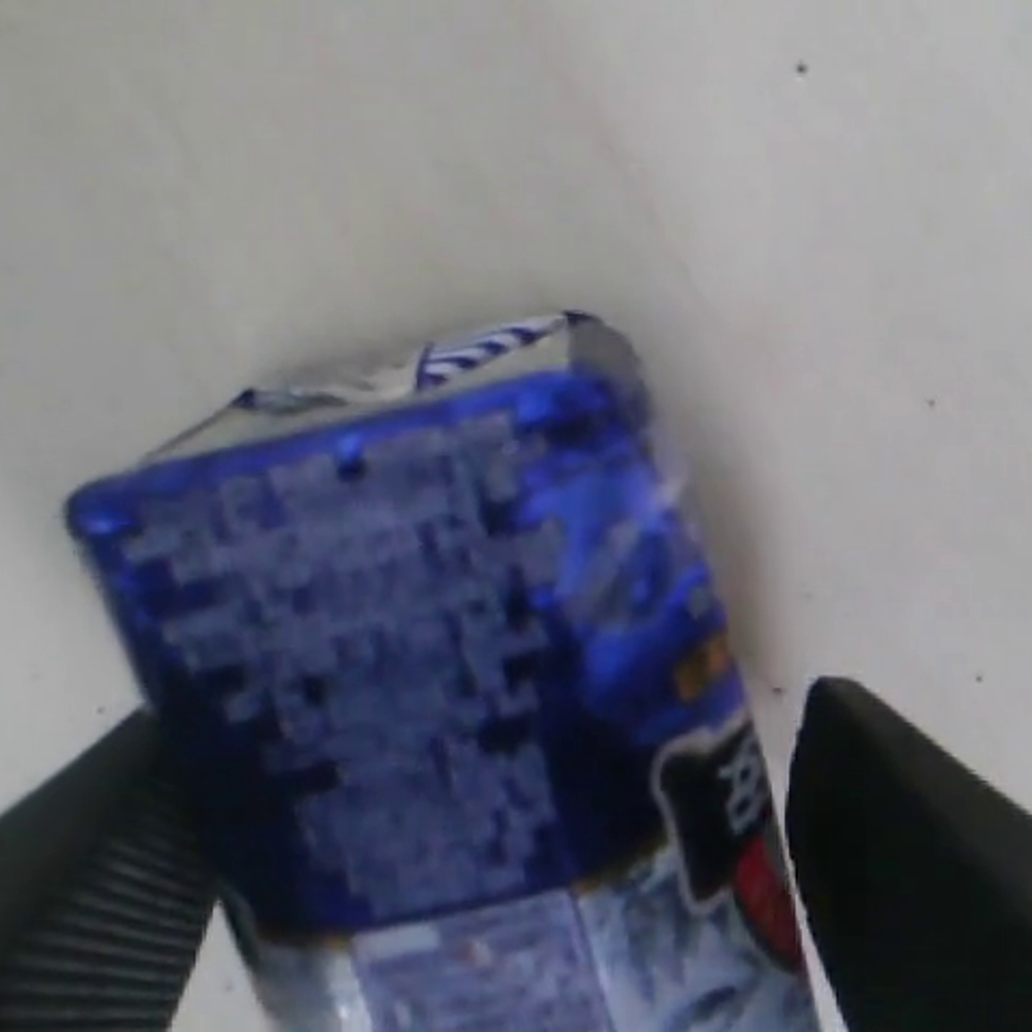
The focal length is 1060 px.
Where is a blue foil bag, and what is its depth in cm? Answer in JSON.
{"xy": [409, 585], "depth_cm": 7.6}
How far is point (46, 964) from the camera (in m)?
0.08
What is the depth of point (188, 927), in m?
0.10
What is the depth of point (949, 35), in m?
0.11
